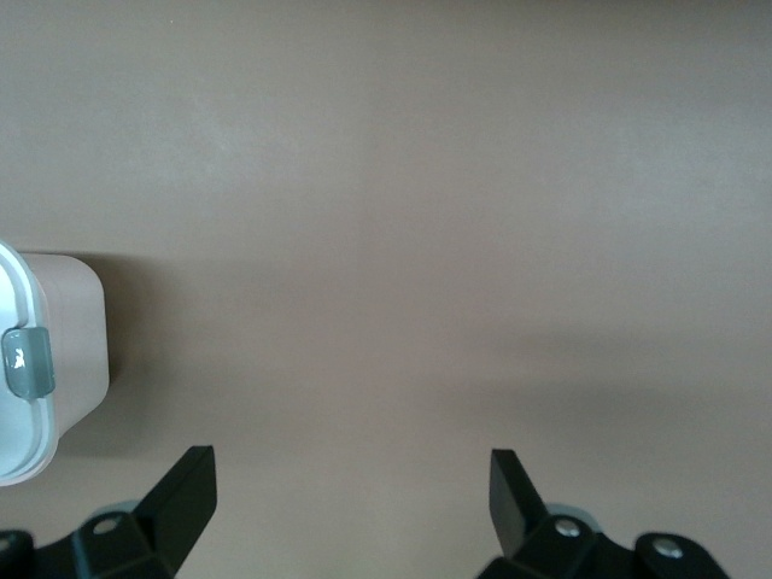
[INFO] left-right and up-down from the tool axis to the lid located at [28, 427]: left 322 millimetres; down 97 millimetres
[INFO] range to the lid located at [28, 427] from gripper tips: 424 millimetres
